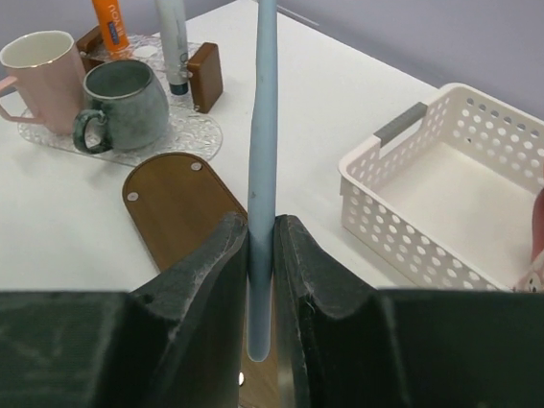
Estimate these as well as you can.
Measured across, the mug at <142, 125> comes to 9 cm.
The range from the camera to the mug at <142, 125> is 48 cm.
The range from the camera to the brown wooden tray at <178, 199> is 43 cm.
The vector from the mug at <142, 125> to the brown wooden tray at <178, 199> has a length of 11 cm.
